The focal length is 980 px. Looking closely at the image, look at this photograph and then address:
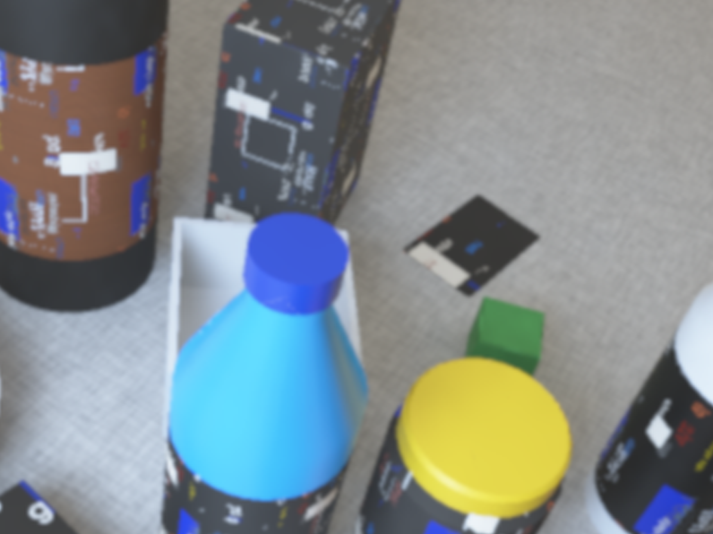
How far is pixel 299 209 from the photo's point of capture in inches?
21.56

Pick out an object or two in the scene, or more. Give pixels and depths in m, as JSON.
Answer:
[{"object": "cube", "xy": [508, 336], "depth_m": 0.527}]

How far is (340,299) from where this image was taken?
1.724 feet

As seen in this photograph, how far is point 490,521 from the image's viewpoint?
1.262 feet

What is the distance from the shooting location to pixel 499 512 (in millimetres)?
379

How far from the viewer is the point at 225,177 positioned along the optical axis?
55.0 centimetres
